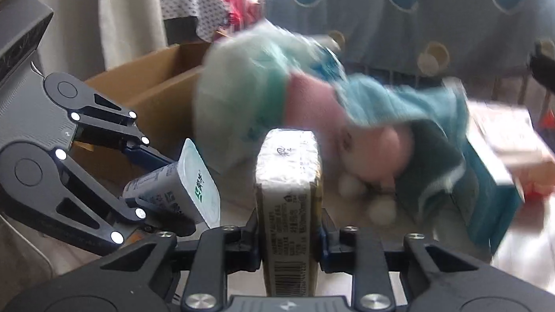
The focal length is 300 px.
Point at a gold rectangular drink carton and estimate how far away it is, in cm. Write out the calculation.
Position in the image: (289, 209)
Opposite edges: (257, 213), (320, 213)
Size in the image = 320 - 257 = 63 px
Physical size ~ 2.2 cm
Distance = focal length * physical size / size in the image = 300 * 2.2 / 63 = 10.5 cm
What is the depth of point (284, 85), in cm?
30.5
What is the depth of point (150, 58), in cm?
62.8
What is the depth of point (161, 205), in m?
0.169
